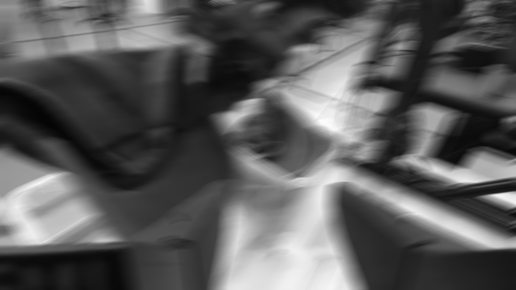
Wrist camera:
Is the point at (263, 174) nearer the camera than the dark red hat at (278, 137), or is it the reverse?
the point at (263, 174)
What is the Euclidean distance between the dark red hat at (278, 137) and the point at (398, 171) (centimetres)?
34.0cm
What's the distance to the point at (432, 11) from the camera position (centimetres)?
41.1cm
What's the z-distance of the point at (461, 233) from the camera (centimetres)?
52.9cm
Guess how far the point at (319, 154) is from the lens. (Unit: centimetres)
45.3cm
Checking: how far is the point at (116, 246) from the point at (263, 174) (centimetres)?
39.5cm
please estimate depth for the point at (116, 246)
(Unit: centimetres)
3.6cm
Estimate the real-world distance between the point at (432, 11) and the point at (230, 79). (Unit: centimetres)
38.1cm
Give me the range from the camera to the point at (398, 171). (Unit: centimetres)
64.5cm
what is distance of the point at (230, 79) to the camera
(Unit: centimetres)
23.7cm
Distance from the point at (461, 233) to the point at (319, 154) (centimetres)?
35.9cm
